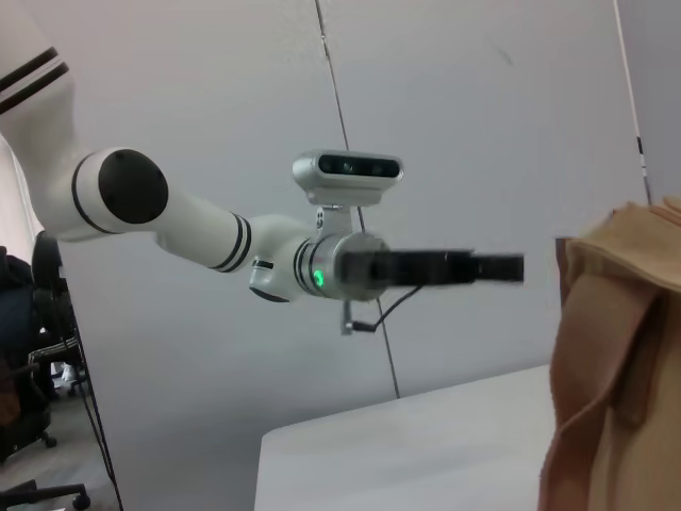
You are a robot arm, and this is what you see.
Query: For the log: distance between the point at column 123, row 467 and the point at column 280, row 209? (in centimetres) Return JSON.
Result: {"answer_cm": 40.6}
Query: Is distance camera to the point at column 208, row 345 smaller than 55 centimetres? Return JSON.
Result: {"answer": false}
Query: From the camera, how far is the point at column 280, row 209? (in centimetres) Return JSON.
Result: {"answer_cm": 87.3}
